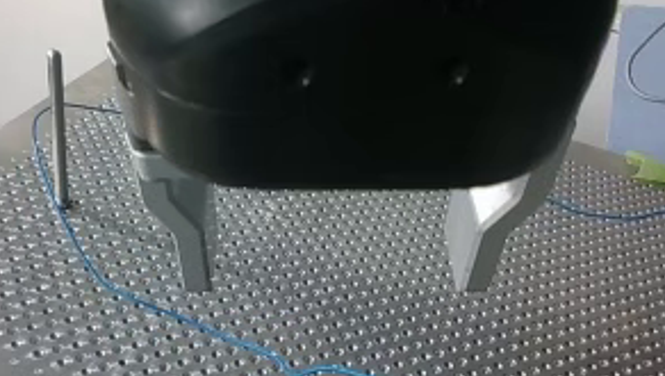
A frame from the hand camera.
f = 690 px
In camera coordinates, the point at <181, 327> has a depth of 21.9 in.
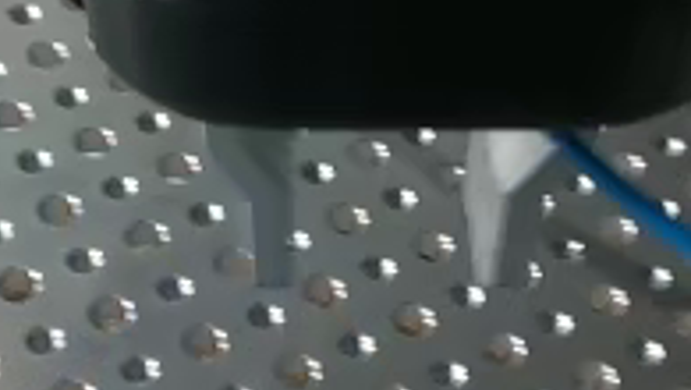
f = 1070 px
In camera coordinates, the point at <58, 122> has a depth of 9.5 in.
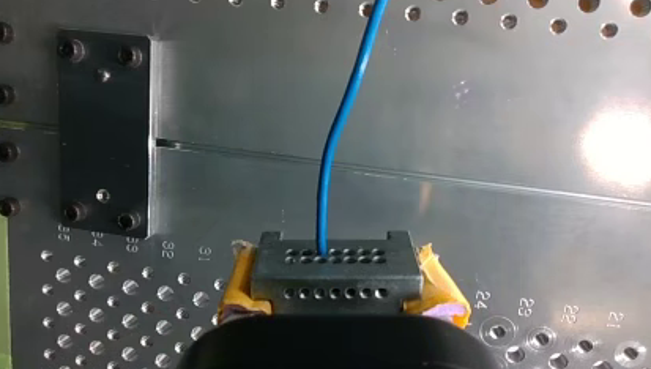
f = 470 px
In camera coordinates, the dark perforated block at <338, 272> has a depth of 4.4 in.
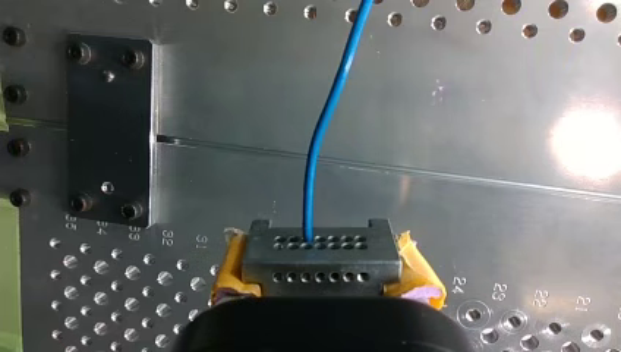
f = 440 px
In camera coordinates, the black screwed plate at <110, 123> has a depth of 9.3 in.
